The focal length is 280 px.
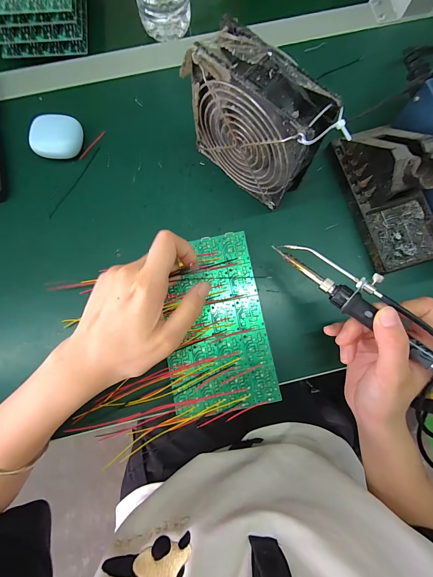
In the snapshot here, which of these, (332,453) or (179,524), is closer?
(179,524)

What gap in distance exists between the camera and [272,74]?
207mm

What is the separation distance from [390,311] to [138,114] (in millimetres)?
343

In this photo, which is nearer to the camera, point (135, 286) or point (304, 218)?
point (135, 286)

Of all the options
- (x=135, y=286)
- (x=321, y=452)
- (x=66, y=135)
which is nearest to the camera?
(x=135, y=286)

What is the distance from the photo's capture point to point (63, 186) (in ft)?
1.050

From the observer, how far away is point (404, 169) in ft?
0.842

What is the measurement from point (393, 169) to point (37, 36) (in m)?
0.429

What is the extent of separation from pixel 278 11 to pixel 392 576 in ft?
2.137

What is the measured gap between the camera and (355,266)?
0.311 m

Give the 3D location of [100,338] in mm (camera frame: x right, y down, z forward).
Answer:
(-83, 36, 200)

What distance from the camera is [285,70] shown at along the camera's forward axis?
0.206 metres

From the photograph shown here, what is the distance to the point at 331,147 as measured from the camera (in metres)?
0.317

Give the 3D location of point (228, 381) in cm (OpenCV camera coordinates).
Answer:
(1.2, 9.1, 27.1)

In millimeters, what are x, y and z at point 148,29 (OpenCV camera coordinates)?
(-88, -336, 359)

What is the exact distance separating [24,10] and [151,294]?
0.367 meters

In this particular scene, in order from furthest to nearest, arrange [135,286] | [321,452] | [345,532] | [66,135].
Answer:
[321,452] > [66,135] > [345,532] > [135,286]

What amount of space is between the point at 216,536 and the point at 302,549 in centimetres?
6.4

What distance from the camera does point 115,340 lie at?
0.648ft

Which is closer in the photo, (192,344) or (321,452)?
(192,344)

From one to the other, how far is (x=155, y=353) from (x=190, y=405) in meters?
0.093

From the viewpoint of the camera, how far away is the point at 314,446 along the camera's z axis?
0.385 meters

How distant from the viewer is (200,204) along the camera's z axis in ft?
1.050
